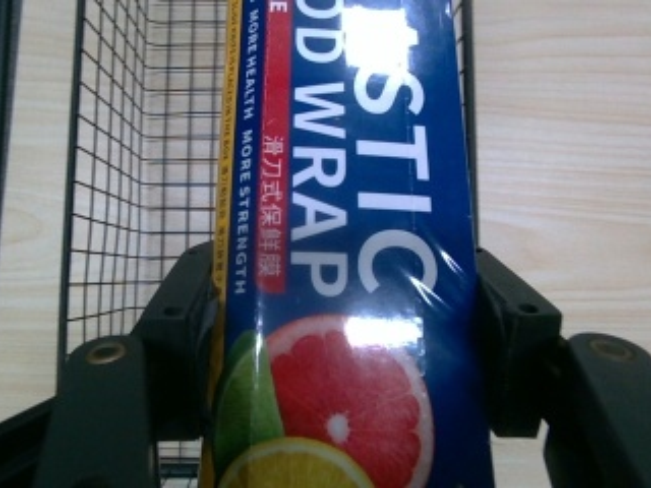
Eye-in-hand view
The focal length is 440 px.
Along the viewing direction, how far away is point column 234, row 238? Measure in cm. A rough figure will do. 8
Can you tell how far the food wrap box located at column 367, row 204 is from the camera? Measure in cm. A rough figure will do. 9
How far from the camera would you say point column 110, row 367 is? Measure in cm. A rough figure will do. 6
Straight-line distance, point column 110, row 367 to the food wrap box located at column 367, row 204? Measure in cm. A rough figure will do. 5
In this picture, how far from the camera is point column 456, row 283? Measure in cm. A rough figure will do. 9
